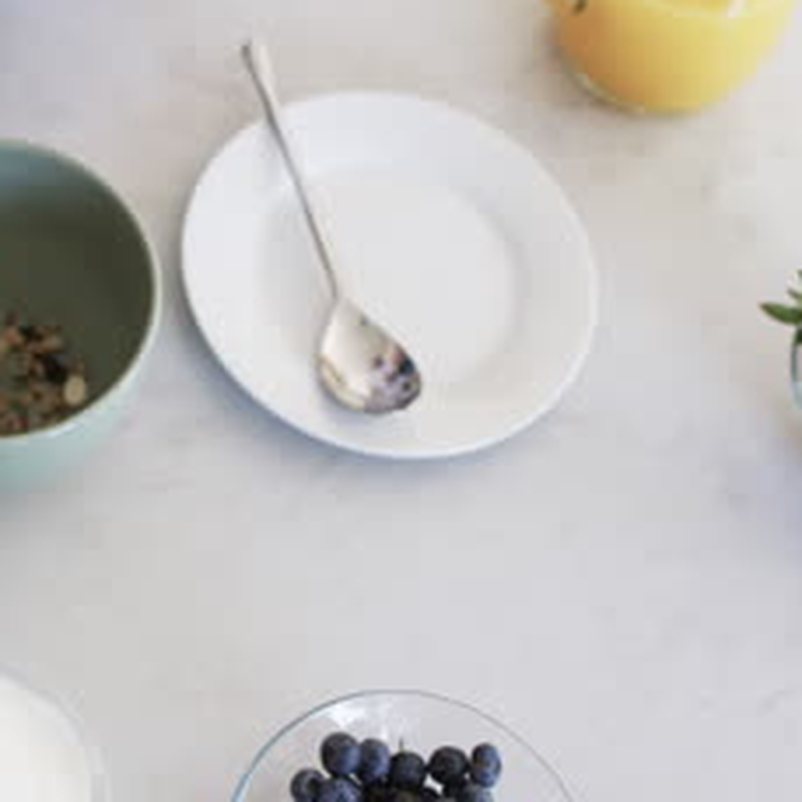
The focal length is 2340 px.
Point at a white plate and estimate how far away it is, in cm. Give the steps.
Position in the image: (401, 264)
Endpoints: (190, 208), (590, 334)
Apparent size = sqrt((590 - 190)^2 + (334 - 208)^2) = 419 px
Actual size ≈ 18.6 cm
Depth = focal length * actual size / apparent size = 2340 * 18.6 / 419 = 103.9 cm
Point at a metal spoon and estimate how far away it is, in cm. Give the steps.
Position in the image: (348, 327)
Endpoints: (246, 43), (383, 411)
Apparent size = sqrt((383 - 246)^2 + (411 - 43)^2) = 393 px
Actual size ≈ 16.7 cm
Depth = focal length * actual size / apparent size = 2340 * 16.7 / 393 = 99.4 cm
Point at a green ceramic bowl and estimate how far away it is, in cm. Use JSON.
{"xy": [26, 278], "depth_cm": 101.9}
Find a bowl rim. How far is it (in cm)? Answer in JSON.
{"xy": [75, 418], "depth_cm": 90.1}
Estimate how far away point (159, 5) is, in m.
1.107
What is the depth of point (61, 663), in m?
0.935
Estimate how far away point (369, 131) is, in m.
1.071
